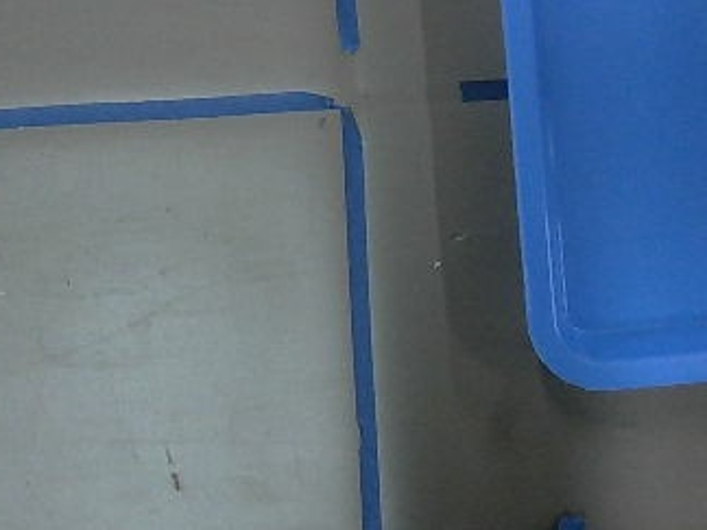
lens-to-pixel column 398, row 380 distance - 53.2 cm
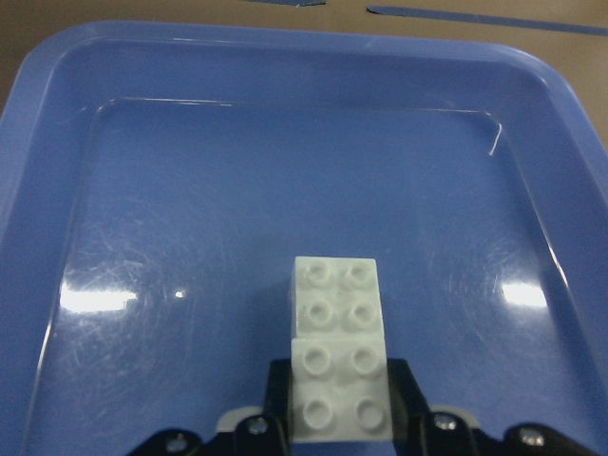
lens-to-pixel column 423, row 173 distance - 22.7 cm
